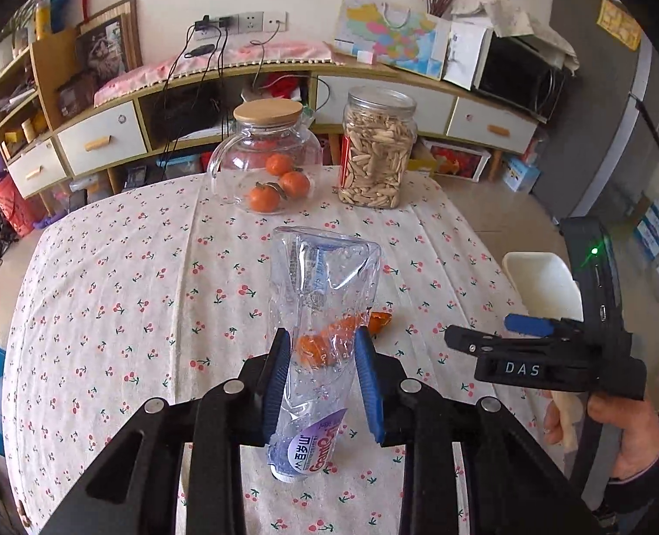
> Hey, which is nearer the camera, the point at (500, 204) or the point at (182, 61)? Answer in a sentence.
Of the point at (182, 61) and the point at (500, 204), the one nearer the lens is the point at (182, 61).
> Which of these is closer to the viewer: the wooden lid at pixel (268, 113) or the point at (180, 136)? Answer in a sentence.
Comparing the wooden lid at pixel (268, 113) with the point at (180, 136), the nearer to the camera is the wooden lid at pixel (268, 113).
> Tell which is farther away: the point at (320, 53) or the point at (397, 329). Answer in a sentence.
Seen from the camera, of the point at (320, 53) and the point at (397, 329) the further one is the point at (320, 53).
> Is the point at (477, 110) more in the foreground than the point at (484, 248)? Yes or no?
no
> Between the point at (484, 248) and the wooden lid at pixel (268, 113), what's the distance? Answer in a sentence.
The point at (484, 248) and the wooden lid at pixel (268, 113) sit about 341 mm from each other.
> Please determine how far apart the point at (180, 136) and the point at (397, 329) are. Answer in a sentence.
The Euclidean distance from the point at (180, 136) to the point at (397, 329) measures 857 mm.
